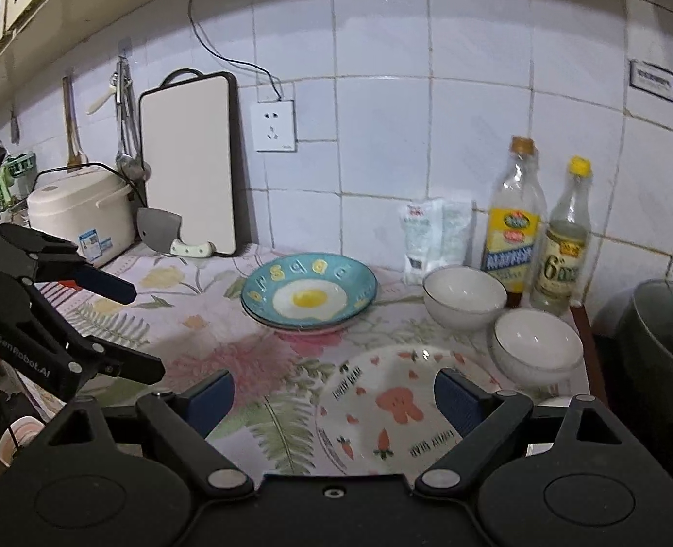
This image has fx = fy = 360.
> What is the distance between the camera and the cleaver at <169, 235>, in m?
0.752 meters
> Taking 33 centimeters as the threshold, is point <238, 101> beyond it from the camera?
yes
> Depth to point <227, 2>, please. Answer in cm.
51.6 centimeters
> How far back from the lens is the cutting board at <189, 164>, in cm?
68.3 centimeters
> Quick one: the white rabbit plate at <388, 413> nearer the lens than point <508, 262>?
yes
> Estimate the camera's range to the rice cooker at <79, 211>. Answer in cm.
62.7 centimeters
